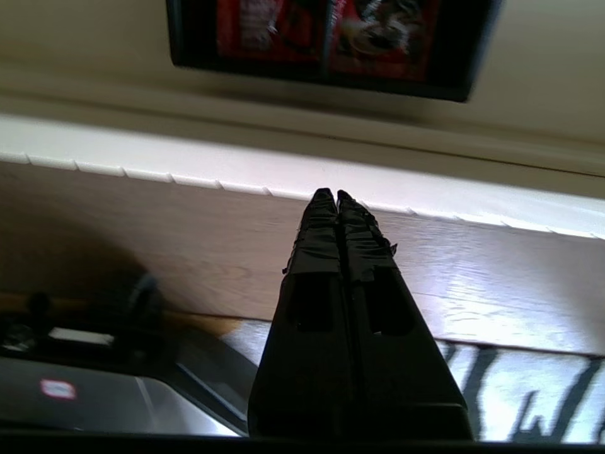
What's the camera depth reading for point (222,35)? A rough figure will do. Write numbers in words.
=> twenty-seven centimetres
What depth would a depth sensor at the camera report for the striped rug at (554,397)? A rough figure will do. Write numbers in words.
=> seventy-six centimetres
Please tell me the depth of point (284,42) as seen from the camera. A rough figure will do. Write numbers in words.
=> twenty-seven centimetres
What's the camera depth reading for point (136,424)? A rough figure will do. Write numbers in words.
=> forty-four centimetres
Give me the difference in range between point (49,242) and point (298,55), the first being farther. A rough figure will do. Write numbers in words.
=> forty centimetres
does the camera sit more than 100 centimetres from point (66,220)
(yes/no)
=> no
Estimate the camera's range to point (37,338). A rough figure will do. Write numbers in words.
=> forty-nine centimetres
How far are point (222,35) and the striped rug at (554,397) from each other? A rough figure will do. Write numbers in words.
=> eighty-four centimetres
